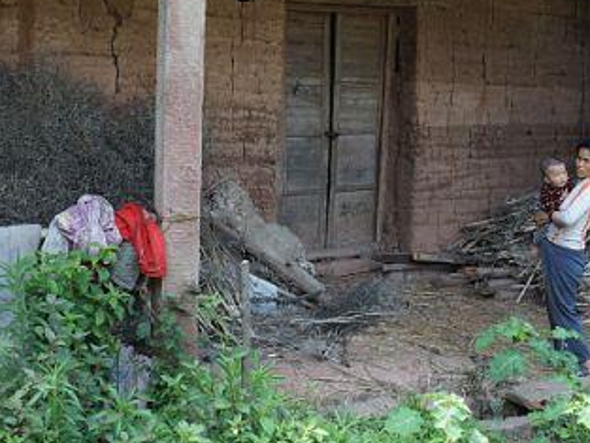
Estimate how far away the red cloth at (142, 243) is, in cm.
469.5
